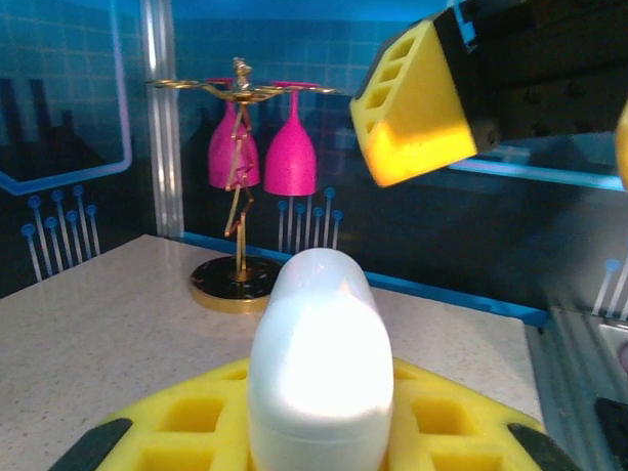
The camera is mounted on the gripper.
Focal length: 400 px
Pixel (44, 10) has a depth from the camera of 55 centimetres.
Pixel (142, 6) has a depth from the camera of 69 centimetres.
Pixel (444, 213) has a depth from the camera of 65 centimetres.
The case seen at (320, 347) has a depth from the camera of 5 centimetres.
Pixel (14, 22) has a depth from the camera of 52 centimetres.
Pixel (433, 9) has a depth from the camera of 56 centimetres.
